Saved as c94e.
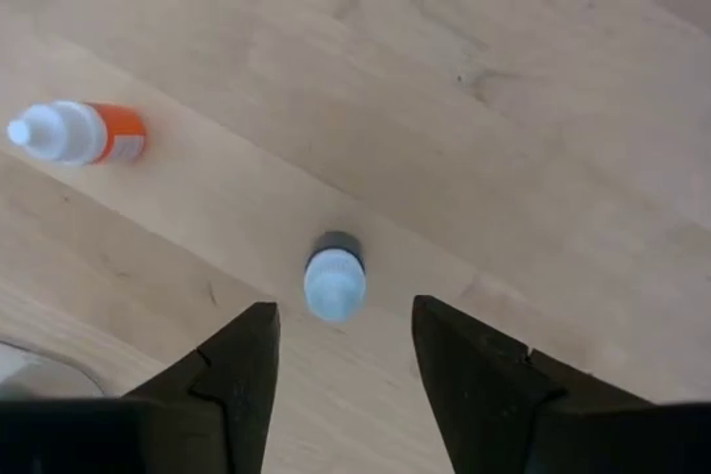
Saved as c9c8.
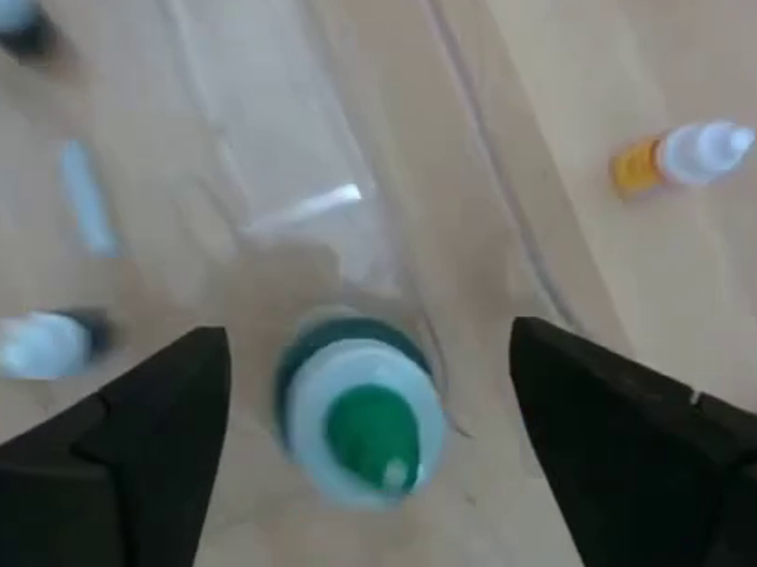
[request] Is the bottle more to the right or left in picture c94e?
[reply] left
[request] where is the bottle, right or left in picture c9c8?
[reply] right
